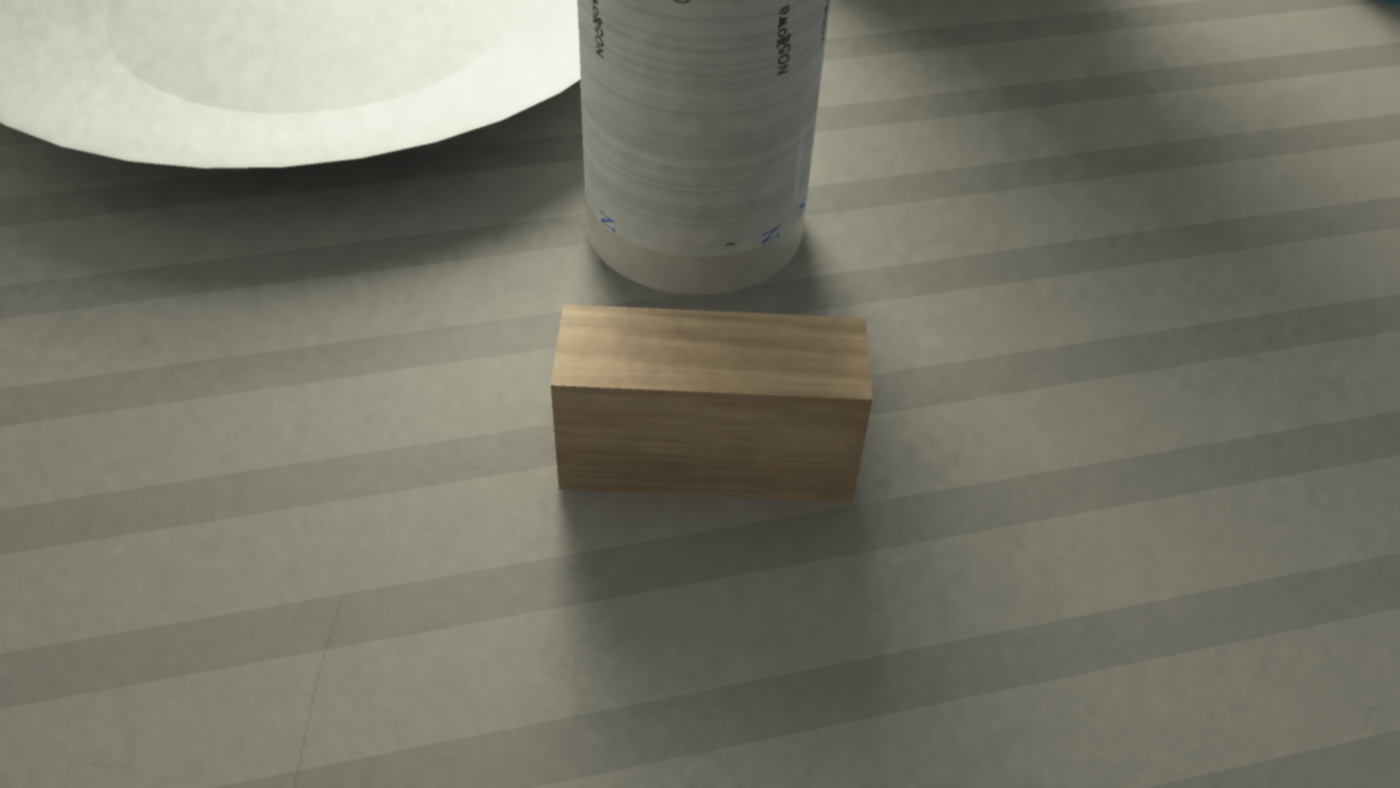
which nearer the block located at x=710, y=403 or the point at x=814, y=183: block located at x=710, y=403
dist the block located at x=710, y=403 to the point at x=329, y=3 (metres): 0.279
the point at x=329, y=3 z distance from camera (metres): 0.484
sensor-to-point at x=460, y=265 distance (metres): 0.387
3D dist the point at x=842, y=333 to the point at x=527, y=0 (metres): 0.245
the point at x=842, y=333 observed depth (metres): 0.314
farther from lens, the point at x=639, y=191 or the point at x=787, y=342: point at x=639, y=191
